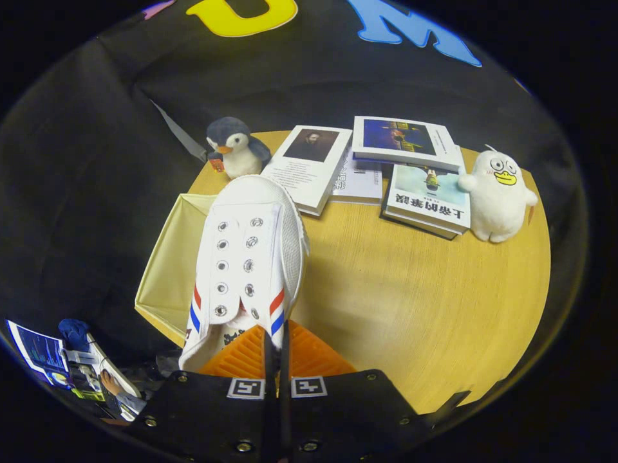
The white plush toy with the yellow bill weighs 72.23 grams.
**Question:** The white sneaker near (250, 257) or the open beige storage box near (167, 276), farther from camera?
**Answer:** The open beige storage box.

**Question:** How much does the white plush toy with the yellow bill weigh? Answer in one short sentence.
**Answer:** It weighs 72.23 grams.

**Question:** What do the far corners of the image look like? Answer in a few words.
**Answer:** Dark, almost black

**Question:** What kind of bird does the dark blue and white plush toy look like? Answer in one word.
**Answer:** Penguin

**Question:** How far off is the spot at (134, 218) from whoever took this picture? No need to be exact.
**Answer:** 765 millimetres.

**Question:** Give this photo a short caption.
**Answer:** Gripper working at a tabletop

